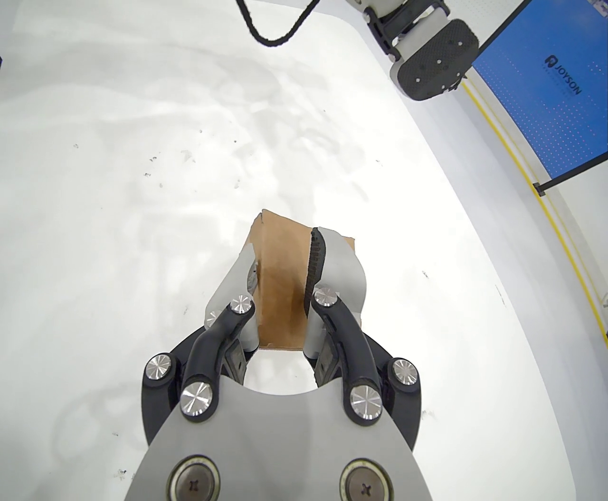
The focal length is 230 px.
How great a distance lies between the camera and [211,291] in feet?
0.70

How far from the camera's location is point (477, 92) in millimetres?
1939

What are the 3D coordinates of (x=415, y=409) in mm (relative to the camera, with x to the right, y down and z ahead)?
(38, 45, 62)

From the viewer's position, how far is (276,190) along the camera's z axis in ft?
0.88

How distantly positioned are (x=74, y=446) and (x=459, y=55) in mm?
400

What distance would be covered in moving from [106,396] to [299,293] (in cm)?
17.3

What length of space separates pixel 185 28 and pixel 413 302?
1.677 feet

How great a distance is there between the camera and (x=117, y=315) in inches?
7.44

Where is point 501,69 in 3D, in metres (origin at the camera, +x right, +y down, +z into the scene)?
(1.959, -1.629, 1.728)

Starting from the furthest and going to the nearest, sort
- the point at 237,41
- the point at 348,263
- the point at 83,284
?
the point at 237,41, the point at 83,284, the point at 348,263

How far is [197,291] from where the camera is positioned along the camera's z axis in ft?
0.69

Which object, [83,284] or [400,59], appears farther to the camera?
[83,284]

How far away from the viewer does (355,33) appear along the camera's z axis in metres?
0.45

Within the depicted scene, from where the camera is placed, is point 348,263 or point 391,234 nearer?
point 348,263

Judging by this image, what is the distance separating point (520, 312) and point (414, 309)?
1.64m

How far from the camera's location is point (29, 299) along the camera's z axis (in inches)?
6.89

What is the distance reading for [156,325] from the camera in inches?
7.65

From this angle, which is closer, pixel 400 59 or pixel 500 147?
pixel 400 59

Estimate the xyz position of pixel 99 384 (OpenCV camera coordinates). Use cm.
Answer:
(-14.0, 10.2, 17.1)

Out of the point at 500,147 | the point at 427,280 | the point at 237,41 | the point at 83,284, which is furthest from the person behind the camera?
the point at 500,147

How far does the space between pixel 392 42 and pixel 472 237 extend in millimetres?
321

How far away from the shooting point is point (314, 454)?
0.05 m

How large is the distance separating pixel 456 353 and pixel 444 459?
0.366ft
